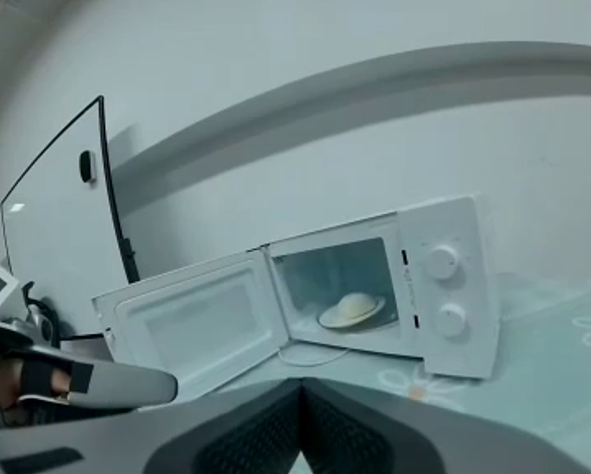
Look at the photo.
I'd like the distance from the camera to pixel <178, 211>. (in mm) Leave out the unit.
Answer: 1049
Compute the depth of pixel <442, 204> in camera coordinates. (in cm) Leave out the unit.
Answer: 26.9
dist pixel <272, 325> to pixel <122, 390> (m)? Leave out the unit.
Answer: 0.447
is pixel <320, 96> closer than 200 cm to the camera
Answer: Yes
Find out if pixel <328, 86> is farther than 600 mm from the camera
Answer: Yes
